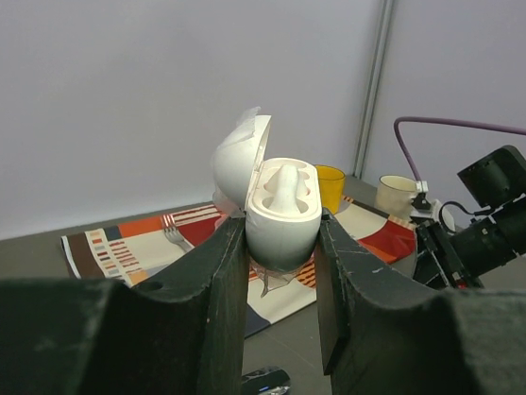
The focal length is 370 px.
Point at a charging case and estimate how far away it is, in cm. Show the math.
Location: (276, 191)
Edges: (238, 125), (307, 259)
Apparent span = sqrt((307 - 238)^2 + (259 - 125)^2) = 151 px
True span ≈ 5.2 cm
Distance from the camera = focal length * true span / apparent span = 370 * 5.2 / 151 = 12.7 cm
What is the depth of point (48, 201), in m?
0.627
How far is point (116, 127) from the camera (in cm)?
65.9
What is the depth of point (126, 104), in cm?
65.5
